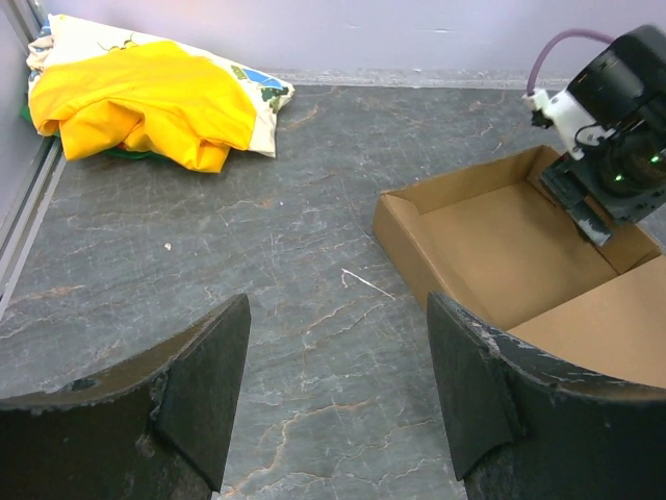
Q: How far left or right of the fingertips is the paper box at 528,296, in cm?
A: 21.9 cm to the right
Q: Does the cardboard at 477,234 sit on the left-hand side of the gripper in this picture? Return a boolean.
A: false
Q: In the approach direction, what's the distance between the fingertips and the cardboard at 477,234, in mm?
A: about 257 mm
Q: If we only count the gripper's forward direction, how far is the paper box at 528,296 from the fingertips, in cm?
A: about 17.1 cm
